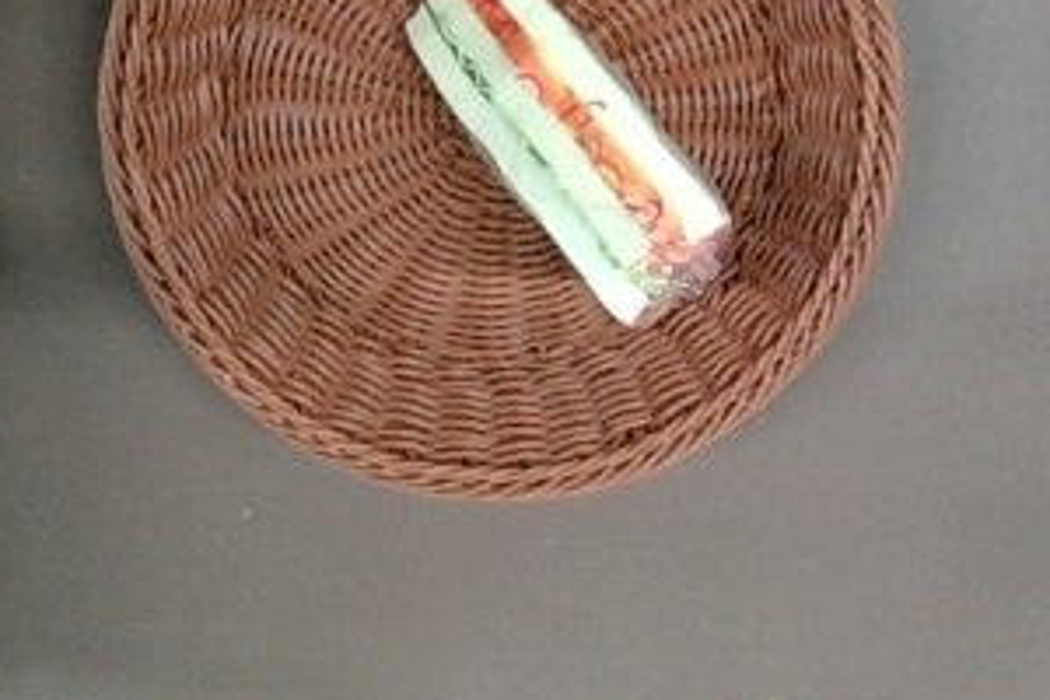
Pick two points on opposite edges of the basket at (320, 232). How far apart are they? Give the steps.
True size: about 29.1 cm
Edge pixels: (99, 108), (901, 108)
Size in the image = 901 - 99 = 802 px
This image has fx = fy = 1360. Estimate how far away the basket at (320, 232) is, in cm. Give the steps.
Depth = focal length * true size / size in the image = 1360 * 29.1 / 802 = 49.3 cm
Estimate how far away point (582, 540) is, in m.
0.601
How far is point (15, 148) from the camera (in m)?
0.549
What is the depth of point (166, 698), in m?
0.617
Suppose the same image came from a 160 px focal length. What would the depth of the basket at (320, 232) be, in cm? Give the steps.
Depth = focal length * true size / size in the image = 160 * 29.1 / 802 = 5.8 cm
